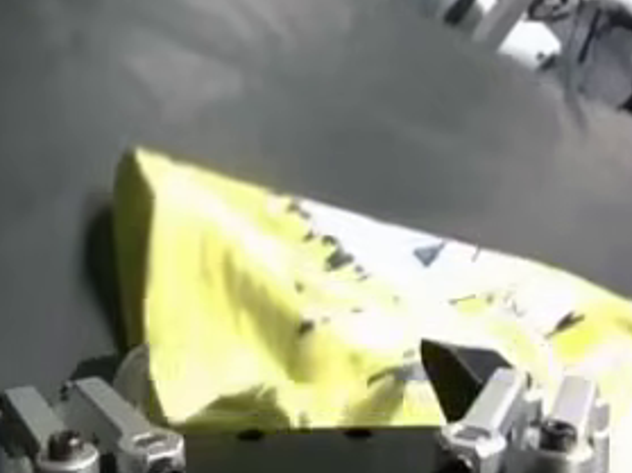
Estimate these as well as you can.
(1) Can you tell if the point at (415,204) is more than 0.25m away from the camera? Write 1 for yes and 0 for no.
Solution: 1
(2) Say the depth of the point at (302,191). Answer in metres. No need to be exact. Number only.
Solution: 0.35
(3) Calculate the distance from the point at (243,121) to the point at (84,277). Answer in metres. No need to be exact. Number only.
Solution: 0.14
